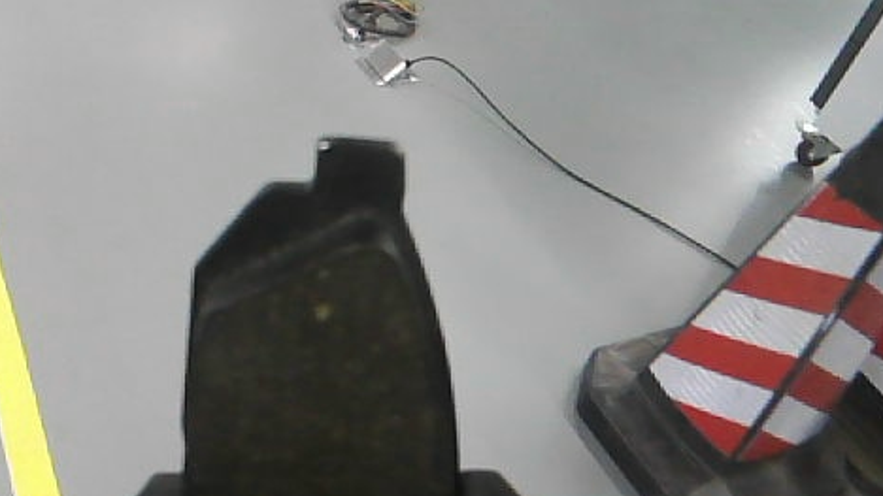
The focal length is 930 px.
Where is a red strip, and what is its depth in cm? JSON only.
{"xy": [702, 347], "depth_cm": 139.7}
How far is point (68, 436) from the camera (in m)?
1.312
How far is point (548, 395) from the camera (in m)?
1.559
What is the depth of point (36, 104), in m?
1.856
